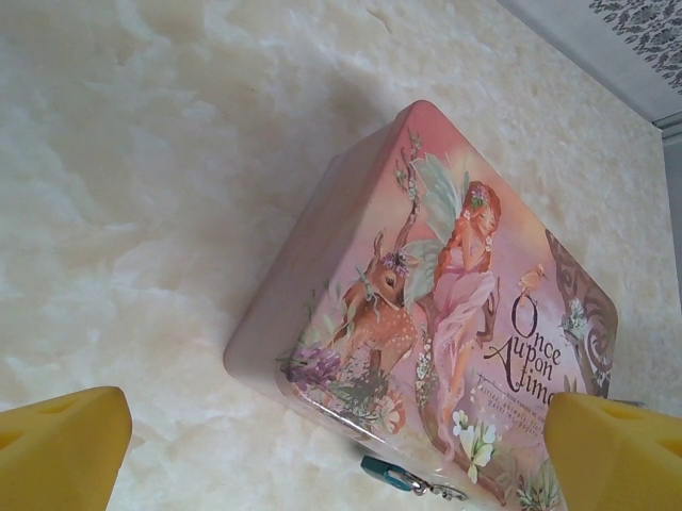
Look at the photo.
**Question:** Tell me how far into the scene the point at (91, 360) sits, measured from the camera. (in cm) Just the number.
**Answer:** 20.2

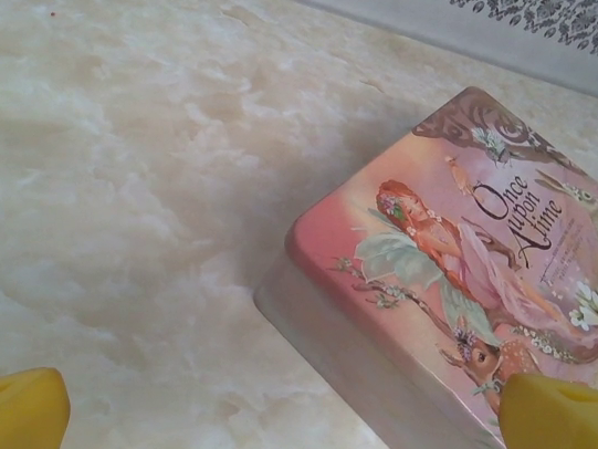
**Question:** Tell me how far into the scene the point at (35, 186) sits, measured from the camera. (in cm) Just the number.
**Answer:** 27.2

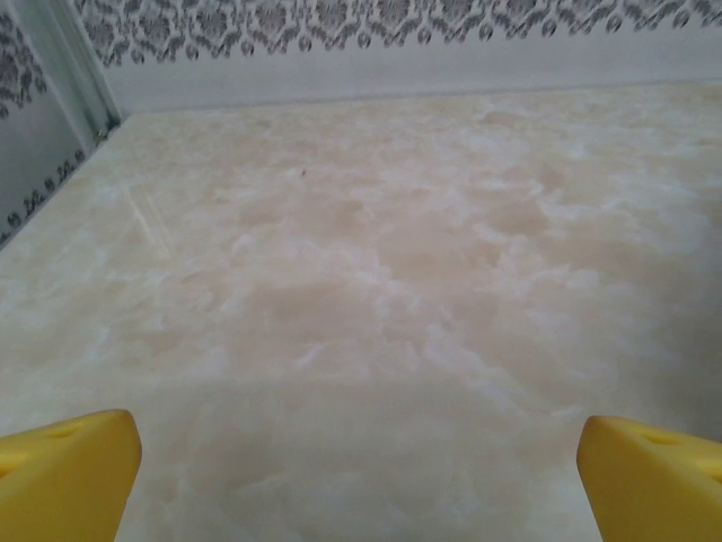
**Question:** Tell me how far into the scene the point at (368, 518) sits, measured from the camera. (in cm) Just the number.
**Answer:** 16.3

